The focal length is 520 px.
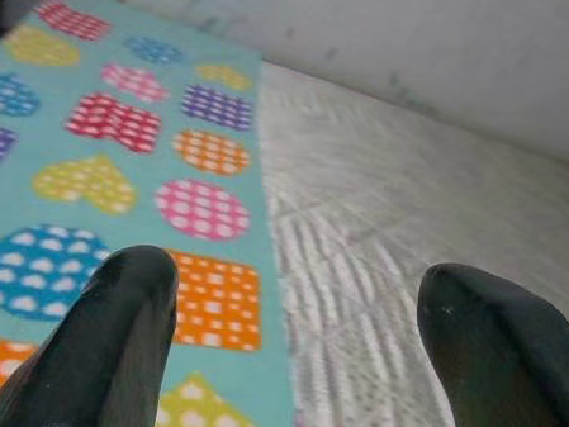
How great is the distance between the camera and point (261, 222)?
0.72 metres

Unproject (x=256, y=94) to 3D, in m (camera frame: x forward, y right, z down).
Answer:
(1.086, -0.057, -0.245)

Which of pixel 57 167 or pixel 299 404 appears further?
pixel 57 167

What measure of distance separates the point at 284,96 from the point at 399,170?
0.30 meters

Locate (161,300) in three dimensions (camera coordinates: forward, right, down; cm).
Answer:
(8.8, -2.1, 1.5)

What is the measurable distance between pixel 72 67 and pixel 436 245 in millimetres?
674

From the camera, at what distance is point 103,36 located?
3.349 feet

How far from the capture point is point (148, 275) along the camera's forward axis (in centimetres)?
8.7

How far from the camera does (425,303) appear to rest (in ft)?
0.34

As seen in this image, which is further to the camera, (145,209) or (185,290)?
(145,209)

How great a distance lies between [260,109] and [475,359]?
985 mm

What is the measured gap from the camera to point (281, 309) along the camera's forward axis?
589mm

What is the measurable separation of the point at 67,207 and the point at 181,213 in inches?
5.51

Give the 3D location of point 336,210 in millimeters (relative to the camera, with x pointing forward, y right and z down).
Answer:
(822, 83, -3)

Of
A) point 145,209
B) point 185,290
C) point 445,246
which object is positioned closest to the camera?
point 185,290

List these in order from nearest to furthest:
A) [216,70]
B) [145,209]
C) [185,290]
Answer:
[185,290]
[145,209]
[216,70]

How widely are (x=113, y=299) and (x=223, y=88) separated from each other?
1011mm

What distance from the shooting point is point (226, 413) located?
0.45m

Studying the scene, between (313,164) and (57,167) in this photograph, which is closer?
(57,167)

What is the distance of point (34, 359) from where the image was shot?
6.6 cm

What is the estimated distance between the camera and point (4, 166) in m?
0.62

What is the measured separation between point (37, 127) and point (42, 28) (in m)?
0.33

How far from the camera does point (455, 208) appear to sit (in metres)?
0.99
